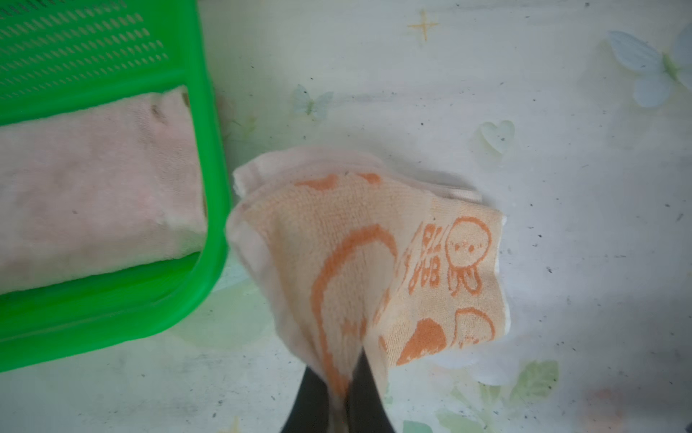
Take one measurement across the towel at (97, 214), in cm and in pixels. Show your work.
True size: about 14.4 cm
Edge pixels: (76, 112), (109, 271)
Size in pixels = sqrt((109 - 76)^2 + (271 - 112)^2) = 162 px
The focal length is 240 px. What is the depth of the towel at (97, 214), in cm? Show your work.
Distance from the camera = focal length * true size / size in pixels = 240 * 14.4 / 162 = 21.3 cm
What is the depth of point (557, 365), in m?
0.222
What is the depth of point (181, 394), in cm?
23.3
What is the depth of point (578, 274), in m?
0.229
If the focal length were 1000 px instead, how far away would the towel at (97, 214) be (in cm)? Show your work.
Distance from the camera = focal length * true size / size in pixels = 1000 * 14.4 / 162 = 88.9 cm
